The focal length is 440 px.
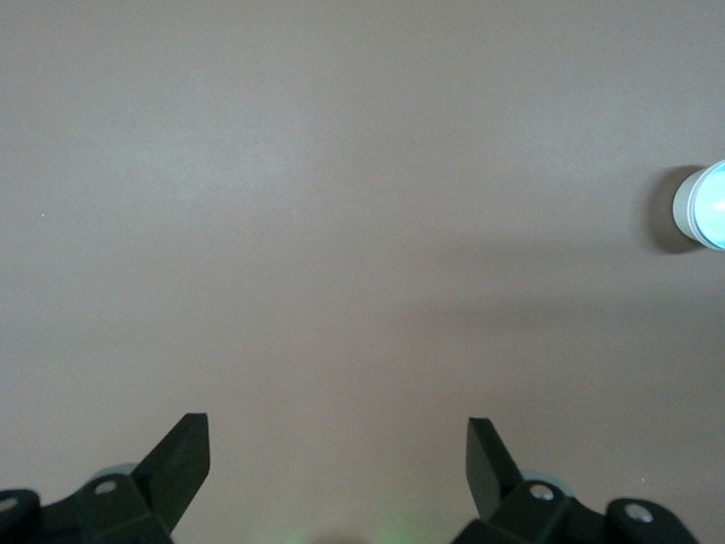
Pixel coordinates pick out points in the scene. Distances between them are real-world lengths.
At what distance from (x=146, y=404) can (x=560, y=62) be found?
0.745m

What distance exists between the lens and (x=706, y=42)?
567 mm

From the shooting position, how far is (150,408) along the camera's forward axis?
642 mm

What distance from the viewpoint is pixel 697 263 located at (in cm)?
61.3

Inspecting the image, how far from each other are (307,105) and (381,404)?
428 mm

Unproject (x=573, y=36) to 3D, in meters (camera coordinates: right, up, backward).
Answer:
(0.270, 0.311, -0.565)

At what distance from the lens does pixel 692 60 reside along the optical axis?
1.870 ft

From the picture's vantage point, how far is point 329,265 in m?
0.610

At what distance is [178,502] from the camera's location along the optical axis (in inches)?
5.09

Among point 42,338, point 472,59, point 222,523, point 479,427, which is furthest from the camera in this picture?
point 222,523

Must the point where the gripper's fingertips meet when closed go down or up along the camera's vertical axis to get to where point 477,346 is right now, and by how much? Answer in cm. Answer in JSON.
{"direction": "down", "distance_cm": 3.7}

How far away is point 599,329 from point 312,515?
51.2cm

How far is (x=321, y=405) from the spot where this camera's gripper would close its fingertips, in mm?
498

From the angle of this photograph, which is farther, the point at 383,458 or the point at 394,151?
the point at 383,458

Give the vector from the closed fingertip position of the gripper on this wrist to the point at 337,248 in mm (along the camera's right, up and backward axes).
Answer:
(-30, 101, -442)

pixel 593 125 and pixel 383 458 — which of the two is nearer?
pixel 593 125

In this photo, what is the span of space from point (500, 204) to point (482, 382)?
0.838 ft

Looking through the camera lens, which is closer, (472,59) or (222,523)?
(472,59)

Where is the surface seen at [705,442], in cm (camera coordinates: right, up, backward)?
(50.6, -24.7, -65.0)

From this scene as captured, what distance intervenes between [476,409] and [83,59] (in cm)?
71.7

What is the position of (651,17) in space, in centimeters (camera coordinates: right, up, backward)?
(36.8, 33.4, -56.1)

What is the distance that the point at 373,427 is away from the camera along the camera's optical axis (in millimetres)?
648

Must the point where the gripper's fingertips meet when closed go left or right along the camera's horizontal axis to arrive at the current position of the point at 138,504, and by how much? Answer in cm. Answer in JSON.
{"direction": "left", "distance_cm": 4.2}

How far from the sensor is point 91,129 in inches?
22.81

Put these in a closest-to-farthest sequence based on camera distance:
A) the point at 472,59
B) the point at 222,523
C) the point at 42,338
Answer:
the point at 472,59 → the point at 42,338 → the point at 222,523

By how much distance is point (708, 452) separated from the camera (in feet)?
2.138

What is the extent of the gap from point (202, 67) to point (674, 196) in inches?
25.93
